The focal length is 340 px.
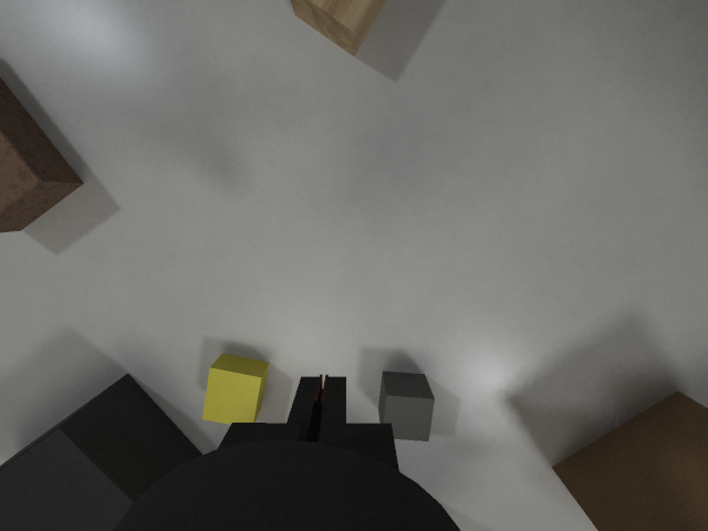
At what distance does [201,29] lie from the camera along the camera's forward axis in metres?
0.18

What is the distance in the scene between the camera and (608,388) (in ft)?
0.75

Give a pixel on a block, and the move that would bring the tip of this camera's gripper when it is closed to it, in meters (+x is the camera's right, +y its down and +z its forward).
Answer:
[235, 389], offset (-0.063, 0.034, 0.099)

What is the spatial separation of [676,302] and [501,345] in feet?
0.37

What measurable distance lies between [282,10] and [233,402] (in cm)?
22.7

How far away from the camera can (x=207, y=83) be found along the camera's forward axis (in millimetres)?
190

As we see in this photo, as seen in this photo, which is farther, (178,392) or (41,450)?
(178,392)

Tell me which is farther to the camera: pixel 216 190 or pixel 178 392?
pixel 178 392

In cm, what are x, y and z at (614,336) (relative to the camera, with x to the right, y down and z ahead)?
(17.1, 4.7, 22.0)

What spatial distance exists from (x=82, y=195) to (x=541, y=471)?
354 mm

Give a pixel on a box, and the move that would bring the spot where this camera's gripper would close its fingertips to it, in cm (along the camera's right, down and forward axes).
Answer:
(645, 471), offset (18.4, 8.1, 9.5)

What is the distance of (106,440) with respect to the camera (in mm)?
187

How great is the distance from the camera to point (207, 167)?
199 mm

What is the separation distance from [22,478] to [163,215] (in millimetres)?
157

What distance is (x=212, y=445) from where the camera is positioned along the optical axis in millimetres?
236

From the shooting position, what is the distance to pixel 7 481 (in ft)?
0.58

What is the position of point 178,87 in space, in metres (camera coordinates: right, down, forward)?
(-0.099, -0.101, 0.191)

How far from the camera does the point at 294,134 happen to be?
19.6 centimetres
